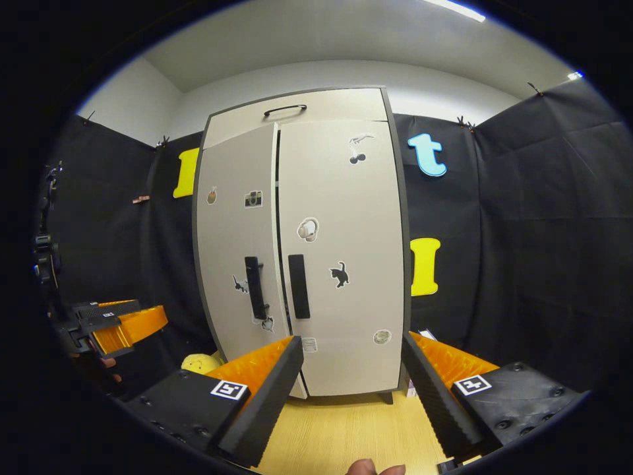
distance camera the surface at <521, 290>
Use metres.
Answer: 0.580 m
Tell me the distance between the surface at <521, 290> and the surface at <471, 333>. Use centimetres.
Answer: 48.8 cm
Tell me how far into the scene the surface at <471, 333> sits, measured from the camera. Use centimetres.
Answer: 88.2 cm
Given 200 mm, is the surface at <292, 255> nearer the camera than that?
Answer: No
